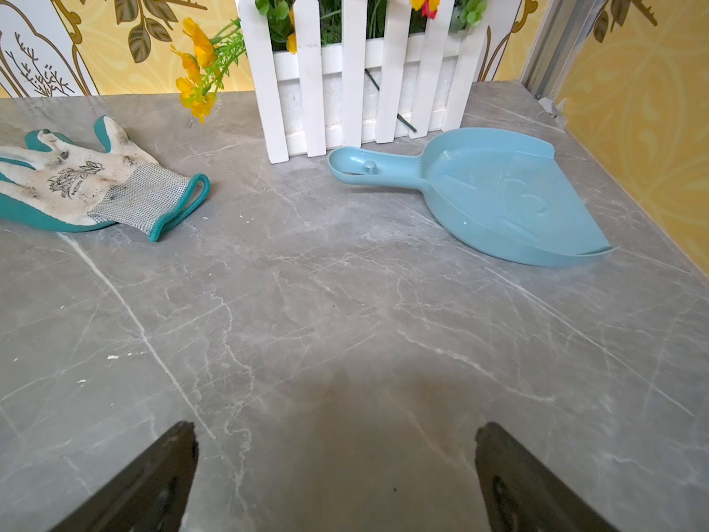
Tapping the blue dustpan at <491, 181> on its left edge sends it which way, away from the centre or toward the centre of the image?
away from the centre

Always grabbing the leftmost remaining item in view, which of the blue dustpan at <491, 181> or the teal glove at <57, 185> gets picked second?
the blue dustpan

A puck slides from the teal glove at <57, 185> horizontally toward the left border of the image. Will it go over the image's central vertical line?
no

